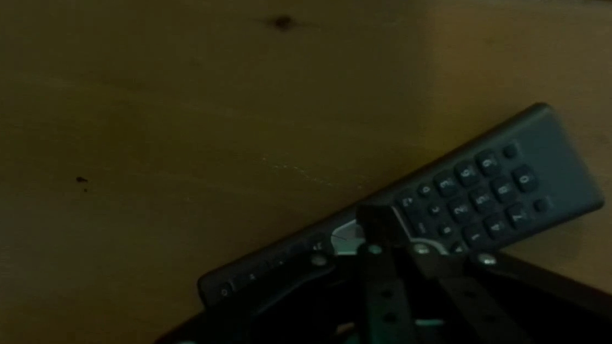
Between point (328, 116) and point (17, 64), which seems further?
point (17, 64)

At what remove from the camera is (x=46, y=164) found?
0.26 metres

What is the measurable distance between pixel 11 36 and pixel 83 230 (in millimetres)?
138

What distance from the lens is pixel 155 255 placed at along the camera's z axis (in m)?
0.24

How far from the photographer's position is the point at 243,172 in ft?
0.75

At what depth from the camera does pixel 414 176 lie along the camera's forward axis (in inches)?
7.24

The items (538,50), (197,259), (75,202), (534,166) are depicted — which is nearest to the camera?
(534,166)

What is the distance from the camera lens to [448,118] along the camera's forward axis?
202 millimetres

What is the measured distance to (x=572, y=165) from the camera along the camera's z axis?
167 mm

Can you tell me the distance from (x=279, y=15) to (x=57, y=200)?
18.2 cm

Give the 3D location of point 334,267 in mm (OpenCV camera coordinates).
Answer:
(8, 29, 119)

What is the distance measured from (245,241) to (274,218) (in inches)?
0.85

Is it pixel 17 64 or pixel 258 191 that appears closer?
pixel 258 191

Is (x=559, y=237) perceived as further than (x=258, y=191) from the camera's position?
No

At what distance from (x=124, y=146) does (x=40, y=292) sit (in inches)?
4.49

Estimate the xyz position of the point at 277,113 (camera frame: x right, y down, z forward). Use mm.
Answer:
(-16, -33, 223)

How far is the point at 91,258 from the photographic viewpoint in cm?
25.1

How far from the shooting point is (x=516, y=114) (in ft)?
0.59

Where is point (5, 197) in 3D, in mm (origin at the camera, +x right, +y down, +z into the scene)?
(-201, 17, 267)

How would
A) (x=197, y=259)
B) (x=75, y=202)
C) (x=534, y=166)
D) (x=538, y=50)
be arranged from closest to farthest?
(x=534, y=166), (x=538, y=50), (x=197, y=259), (x=75, y=202)

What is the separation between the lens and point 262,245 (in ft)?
0.74

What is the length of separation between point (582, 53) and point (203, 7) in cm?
19.8

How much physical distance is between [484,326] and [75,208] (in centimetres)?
25.1
